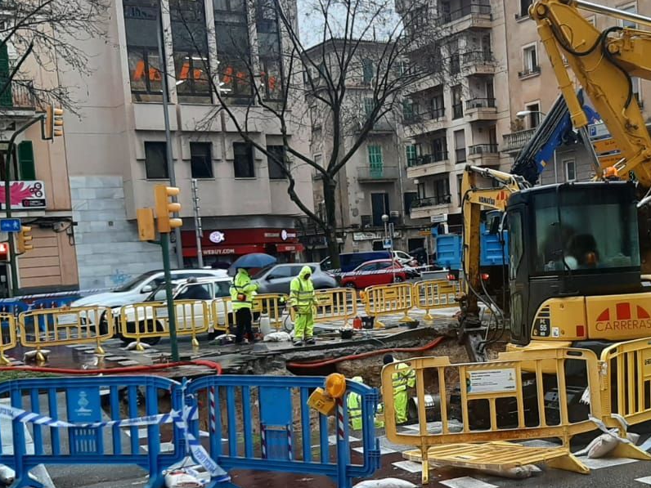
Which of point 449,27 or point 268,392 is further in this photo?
point 449,27

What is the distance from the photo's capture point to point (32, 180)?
134 ft

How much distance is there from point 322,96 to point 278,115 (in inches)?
164

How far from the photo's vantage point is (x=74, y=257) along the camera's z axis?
41.6m

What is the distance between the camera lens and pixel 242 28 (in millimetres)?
44108

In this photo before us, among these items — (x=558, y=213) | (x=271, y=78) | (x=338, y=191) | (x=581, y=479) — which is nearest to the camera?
(x=581, y=479)

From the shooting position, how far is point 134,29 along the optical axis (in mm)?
43007

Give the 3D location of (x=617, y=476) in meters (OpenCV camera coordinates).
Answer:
(2.47, 1.97, 7.76)

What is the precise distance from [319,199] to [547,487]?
202 feet

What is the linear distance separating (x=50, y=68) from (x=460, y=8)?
966 inches

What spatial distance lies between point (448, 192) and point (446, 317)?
36.0 metres

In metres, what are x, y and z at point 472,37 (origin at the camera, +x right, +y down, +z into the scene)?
(8.25, -11.53, 53.90)

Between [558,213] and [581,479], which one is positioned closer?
[581,479]

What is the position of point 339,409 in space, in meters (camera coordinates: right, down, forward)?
(0.11, 1.29, 7.40)

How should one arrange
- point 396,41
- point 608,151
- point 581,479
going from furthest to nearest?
point 396,41 > point 608,151 > point 581,479

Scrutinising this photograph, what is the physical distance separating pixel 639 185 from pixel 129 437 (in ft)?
29.1

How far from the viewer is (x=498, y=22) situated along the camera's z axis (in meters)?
51.9

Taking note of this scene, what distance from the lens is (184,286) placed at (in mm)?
24120

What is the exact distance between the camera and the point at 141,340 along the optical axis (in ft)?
70.4

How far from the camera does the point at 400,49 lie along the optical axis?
3292 cm

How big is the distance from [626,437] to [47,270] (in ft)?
116

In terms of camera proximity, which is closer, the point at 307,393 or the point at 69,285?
the point at 307,393

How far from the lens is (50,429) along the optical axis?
27.7ft
